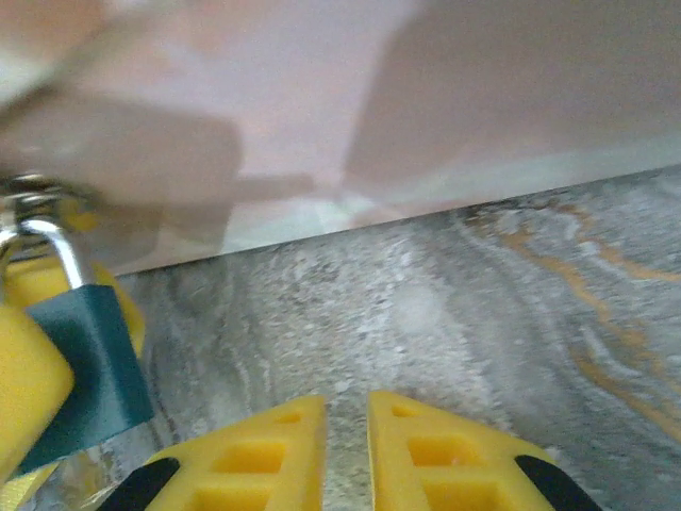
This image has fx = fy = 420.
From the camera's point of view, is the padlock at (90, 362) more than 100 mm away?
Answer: no
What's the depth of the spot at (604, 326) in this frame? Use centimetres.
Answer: 8.1 cm
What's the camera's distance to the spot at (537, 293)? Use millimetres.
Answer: 88 mm
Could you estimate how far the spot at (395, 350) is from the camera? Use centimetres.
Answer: 10.0 cm
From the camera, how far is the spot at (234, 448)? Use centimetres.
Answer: 7.1 cm
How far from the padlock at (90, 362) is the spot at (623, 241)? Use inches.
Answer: 4.0 in
